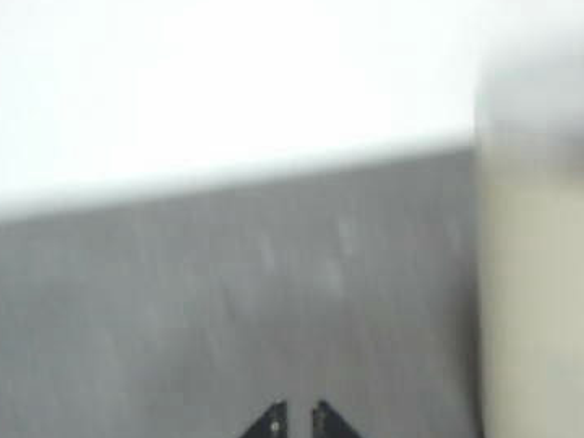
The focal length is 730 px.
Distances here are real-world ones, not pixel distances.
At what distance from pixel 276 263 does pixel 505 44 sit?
0.312 m

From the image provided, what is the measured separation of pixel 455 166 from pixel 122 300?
318 mm

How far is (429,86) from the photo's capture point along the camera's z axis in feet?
2.291

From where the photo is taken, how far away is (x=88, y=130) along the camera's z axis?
71.6cm

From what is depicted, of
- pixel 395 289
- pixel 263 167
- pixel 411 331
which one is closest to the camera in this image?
pixel 411 331

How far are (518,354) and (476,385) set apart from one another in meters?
0.154

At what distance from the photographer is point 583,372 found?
0.221 metres

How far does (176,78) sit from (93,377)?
33.5 cm

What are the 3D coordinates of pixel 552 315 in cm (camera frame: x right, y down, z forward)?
(7.8, 2.9, 21.9)

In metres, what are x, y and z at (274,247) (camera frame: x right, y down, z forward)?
(-0.013, 0.022, 0.574)

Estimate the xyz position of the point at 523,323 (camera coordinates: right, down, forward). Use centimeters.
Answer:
(7.3, 3.3, 23.1)

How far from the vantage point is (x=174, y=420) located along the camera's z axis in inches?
15.75

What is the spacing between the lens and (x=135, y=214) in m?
0.683

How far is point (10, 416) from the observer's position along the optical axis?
429 mm

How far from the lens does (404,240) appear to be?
0.550 meters

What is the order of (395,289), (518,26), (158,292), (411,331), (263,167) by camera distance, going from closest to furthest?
1. (411,331)
2. (395,289)
3. (158,292)
4. (518,26)
5. (263,167)

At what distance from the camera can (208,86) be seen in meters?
0.700

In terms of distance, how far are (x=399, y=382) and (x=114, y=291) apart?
0.814 feet

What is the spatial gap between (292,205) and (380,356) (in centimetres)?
24.6

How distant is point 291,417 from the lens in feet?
1.271

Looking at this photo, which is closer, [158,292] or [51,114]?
[158,292]

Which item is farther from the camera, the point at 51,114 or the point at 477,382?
the point at 51,114

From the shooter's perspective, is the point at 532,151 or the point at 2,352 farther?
the point at 2,352
